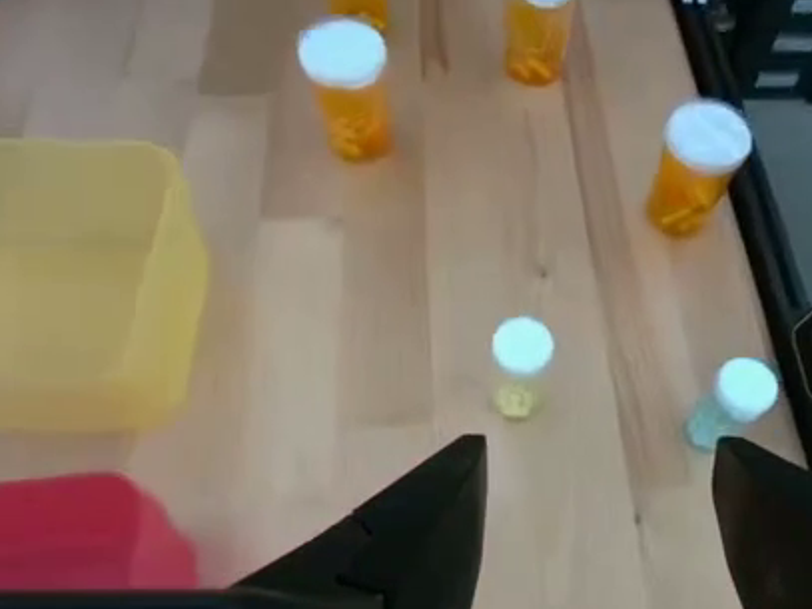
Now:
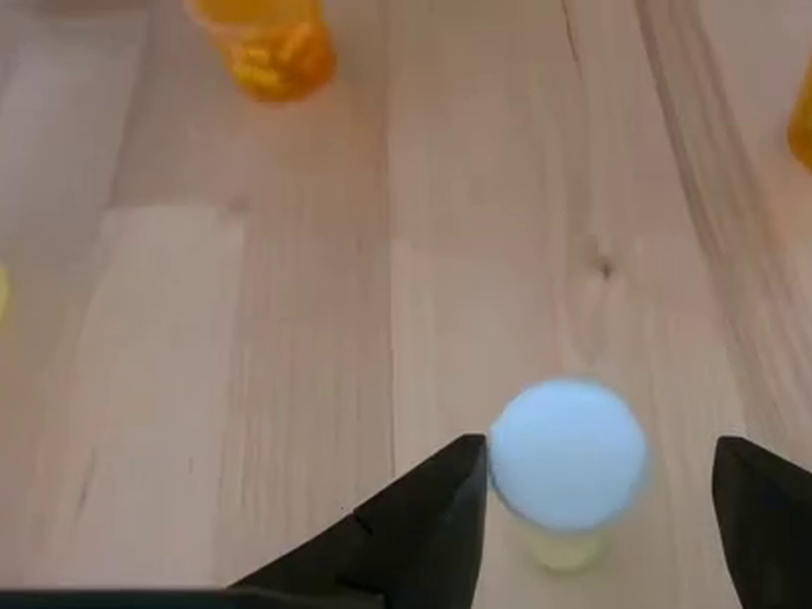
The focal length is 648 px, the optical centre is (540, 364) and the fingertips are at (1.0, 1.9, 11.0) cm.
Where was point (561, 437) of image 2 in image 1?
[521, 340]
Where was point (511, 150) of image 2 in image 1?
[494, 204]
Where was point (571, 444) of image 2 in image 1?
[524, 342]
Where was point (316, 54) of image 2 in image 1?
[380, 138]
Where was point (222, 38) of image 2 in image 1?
[325, 122]
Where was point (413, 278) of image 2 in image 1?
[440, 274]
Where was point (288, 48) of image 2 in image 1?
[365, 134]
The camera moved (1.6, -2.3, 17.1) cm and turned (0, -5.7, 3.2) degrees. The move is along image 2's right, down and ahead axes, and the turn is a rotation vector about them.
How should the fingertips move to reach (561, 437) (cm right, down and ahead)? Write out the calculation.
Match in image 1: (521, 340)
Lens distortion: small
Without the rotation = (521, 340) rotated by (0, 5.7, -3.2) degrees = (584, 339)
Parallax in y = 339 - 437 = -98 px
Pixels from centre = 339 - 364 = -25 px
Depth = (focal length * move down - pixels from centre * move ahead) / parallax = (648 * (-2.3) - (-25) * 17.1) / (-98) = (-1490.4 - (-427.5)) / (-98) = -1062.9 / (-98) = 10.8 cm
Right of the camera = (x - centre x) * depth / focal length = (561 - 540) * 10.8 / 648 = 0.4 cm
Down from the camera = (y - centre y) * depth / focal length = (437 - 364) * 10.8 / 648 = 1.2 cm
From the fingertips = (right, down, depth) - fingertips = (0.4, 1.2, 10.8) - (1.0, 1.9, 11.0) = (-0.6, -0.7, -0.2) cm
Between the fingers? yes
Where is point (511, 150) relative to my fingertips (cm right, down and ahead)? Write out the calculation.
Match in image 1: (494, 204)
Lens distortion: small
Without the rotation = (494, 204) rotated by (0, 5.7, -3.2) degrees = (550, 205)
Parallax in y = 205 - 150 = 55 px
Pixels from centre = 205 - 364 = -159 px
Depth = (focal length * move down - pixels from centre * move ahead) / parallax = (648 * (-2.3) - (-159) * 17.1) / 55 = (-1490.4 - (-2718.9)) / 55 = 1228.5 / 55 = 22.3 cm
Right of the camera = (x - centre x) * depth / focal length = (511 - 540) * 22.3 / 648 = -1.0 cm
Down from the camera = (y - centre y) * depth / focal length = (150 - 364) * 22.3 / 648 = -7.4 cm
From the fingertips = (right, down, depth) - fingertips = (-1.0, -7.4, 22.3) - (1.0, 1.9, 11.0) = (-2.0, -9.3, 11.3) cm
Between the fingers? no
